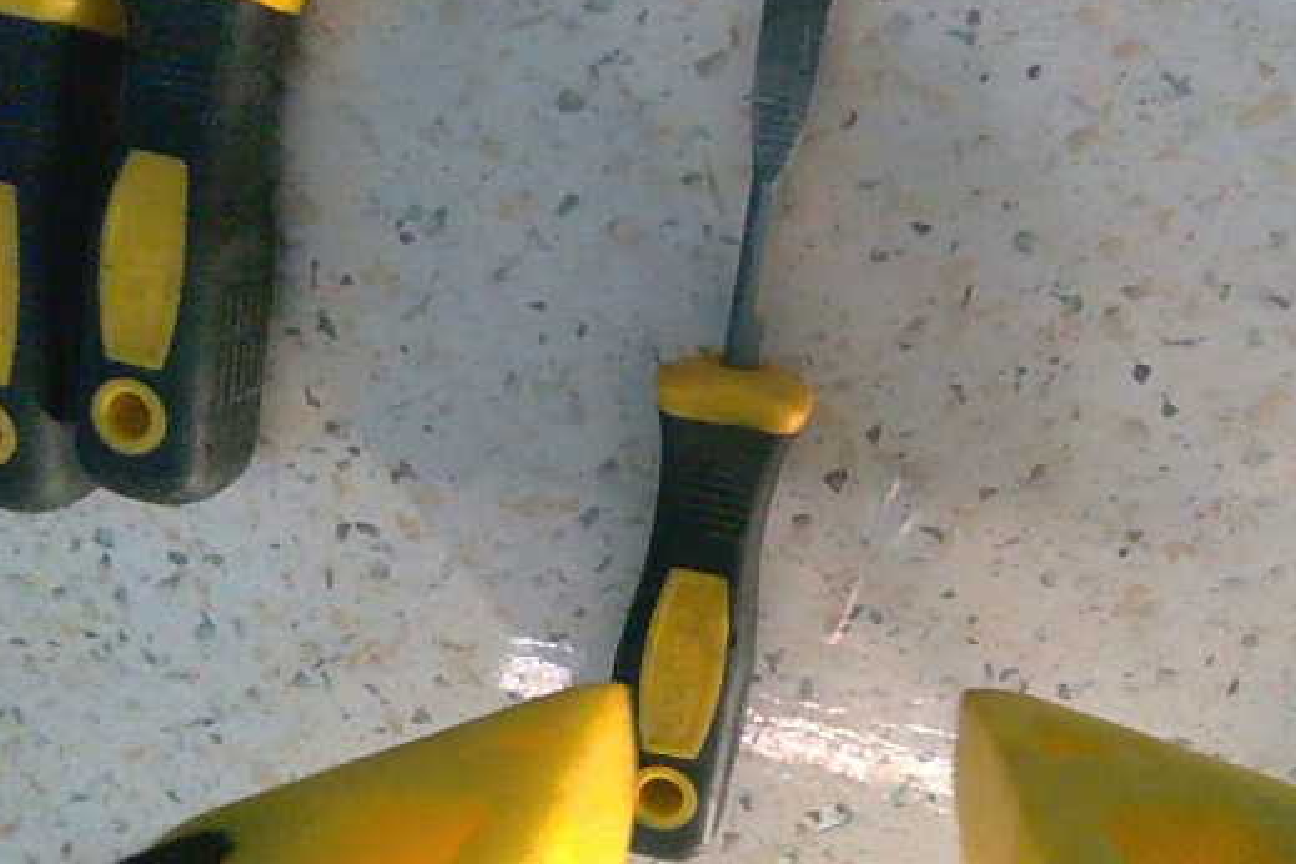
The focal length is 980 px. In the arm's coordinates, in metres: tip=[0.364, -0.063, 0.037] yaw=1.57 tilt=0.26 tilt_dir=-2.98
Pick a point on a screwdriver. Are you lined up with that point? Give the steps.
Screwdriver: at (732, 410)
Where the gripper would land: (802, 618)
Offset right in the picture ≈ -0.007 m
Offset up in the picture ≈ 0.028 m
Picture right, in the arm's axes = (cos(yaw), sin(yaw)) = (cos(1.57), sin(1.57)) = (0.001, 1.000)
Picture up, in the arm's axes = (-sin(yaw), cos(yaw)) = (-1.000, 0.001)
Move = offset right × picture right + offset up × picture up = -0.007 × (0.001, 1.000) + 0.028 × (-1.000, 0.001) = (-0.028, -0.007) m
Goal = tip + move = (0.364, -0.063) + (-0.028, -0.007) = (0.336, -0.070) m
Distance to move = √((-0.028)² + (-0.007)²) = 0.029 m
Lined up (within 0.02 m)? 0.029 ≥ 0.02, so no
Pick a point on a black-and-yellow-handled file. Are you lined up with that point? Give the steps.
Black-and-yellow-handled file: at (183, 258)
Where the gripper would land: (802, 618)
Offset right in the picture ≈ -0.063 m
Offset up in the picture ≈ 0.045 m
Picture right, in the arm's axes = (cos(yaw), sin(yaw)) = (cos(1.57), sin(1.57)) = (0.001, 1.000)
Picture up, in the arm's axes = (-sin(yaw), cos(yaw)) = (-1.000, 0.001)
Move = offset right × picture right + offset up × picture up = -0.063 × (0.001, 1.000) + 0.045 × (-1.000, 0.001) = (-0.045, -0.063) m
Goal = tip + move = (0.364, -0.063) + (-0.045, -0.063) = (0.319, -0.126) m
Distance to move = √((-0.045)² + (-0.063)²) = 0.077 m
Lined up (within 0.02 m)? 0.077 ≥ 0.02, so no
